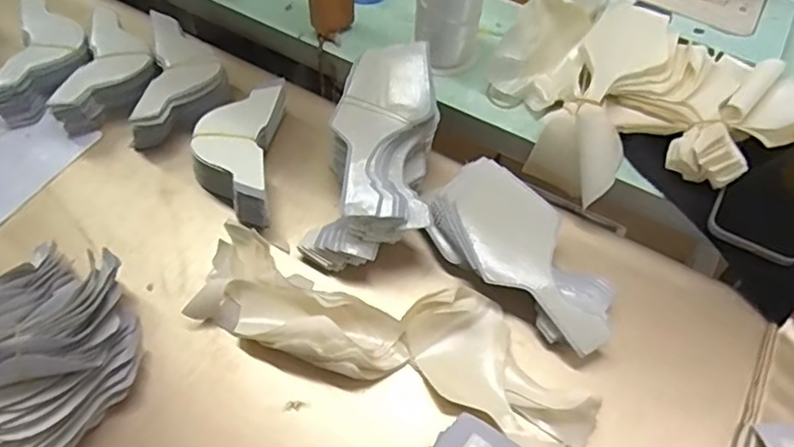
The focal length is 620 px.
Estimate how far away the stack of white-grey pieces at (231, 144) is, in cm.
61.8
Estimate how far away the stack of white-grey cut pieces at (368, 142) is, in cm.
58.8
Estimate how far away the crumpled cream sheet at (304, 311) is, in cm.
53.6
